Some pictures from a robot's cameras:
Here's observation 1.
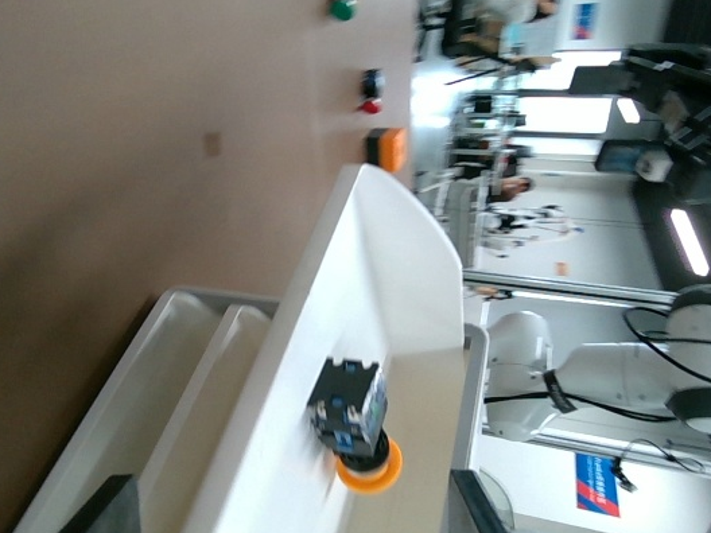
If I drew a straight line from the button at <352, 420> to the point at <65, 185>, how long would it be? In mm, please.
About 260 millimeters
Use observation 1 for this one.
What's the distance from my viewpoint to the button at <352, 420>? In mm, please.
About 252 millimeters
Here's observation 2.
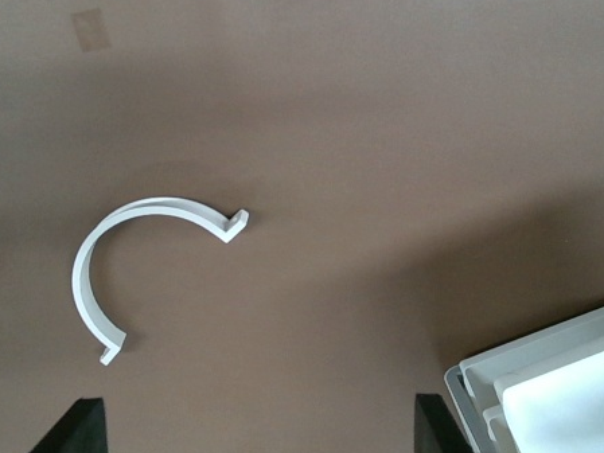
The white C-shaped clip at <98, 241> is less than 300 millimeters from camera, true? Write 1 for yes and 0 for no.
0
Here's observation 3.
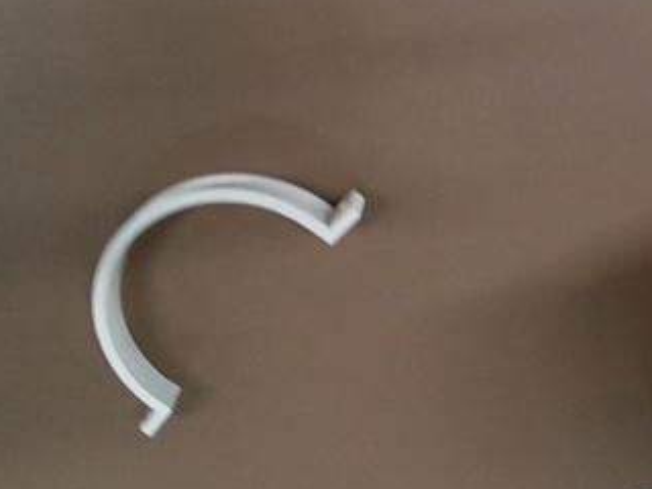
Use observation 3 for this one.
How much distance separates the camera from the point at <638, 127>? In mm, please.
About 425 millimeters
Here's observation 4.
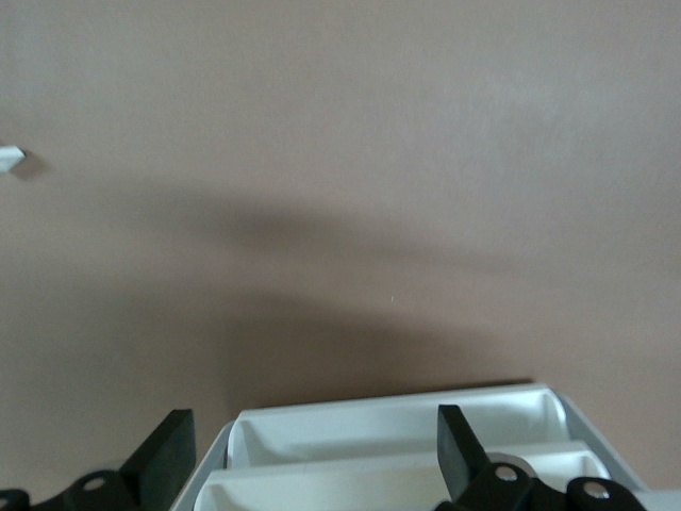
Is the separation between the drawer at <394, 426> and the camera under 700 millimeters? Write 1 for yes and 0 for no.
1
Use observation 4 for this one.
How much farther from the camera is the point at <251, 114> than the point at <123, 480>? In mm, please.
About 191 millimeters
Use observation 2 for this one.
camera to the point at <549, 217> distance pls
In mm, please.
About 486 millimeters
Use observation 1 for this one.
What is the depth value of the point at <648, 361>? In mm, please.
About 806 millimeters
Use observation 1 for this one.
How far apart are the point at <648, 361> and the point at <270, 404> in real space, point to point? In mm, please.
About 773 millimeters
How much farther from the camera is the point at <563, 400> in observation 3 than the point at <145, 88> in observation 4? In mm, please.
203 millimeters
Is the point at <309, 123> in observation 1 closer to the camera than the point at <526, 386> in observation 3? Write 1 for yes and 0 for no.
0
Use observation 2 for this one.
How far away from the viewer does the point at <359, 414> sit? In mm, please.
About 560 millimeters
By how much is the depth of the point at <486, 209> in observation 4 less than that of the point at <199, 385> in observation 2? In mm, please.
224 millimeters
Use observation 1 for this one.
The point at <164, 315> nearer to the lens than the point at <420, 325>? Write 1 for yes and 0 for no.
0
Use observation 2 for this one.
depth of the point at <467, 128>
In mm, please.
About 448 millimeters
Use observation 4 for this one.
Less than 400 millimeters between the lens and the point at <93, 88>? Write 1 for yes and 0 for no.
1
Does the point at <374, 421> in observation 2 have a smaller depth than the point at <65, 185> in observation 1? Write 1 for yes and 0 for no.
0
